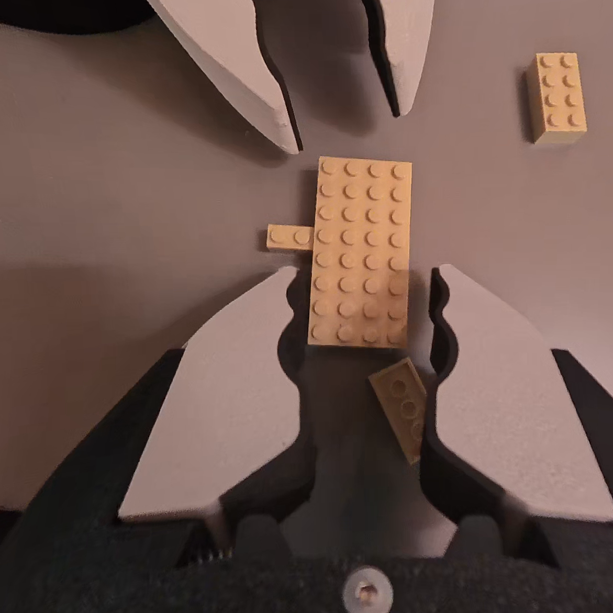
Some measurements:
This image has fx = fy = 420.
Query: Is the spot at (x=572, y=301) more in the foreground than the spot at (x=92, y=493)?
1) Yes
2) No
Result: 2) No
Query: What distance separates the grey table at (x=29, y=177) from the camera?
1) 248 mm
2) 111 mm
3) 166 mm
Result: 3) 166 mm
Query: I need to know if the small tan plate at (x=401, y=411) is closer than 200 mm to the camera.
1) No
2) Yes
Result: 2) Yes
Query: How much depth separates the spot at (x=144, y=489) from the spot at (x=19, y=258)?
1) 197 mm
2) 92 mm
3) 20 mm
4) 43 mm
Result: 2) 92 mm
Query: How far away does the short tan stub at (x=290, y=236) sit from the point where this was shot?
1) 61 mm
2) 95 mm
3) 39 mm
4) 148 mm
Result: 4) 148 mm
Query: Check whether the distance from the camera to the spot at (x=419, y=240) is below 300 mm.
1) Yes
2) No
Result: 1) Yes
